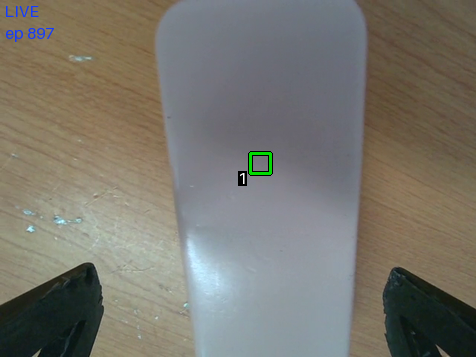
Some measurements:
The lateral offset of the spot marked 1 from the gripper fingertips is 0.6 centimeters right.
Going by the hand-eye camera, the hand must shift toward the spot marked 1 up.
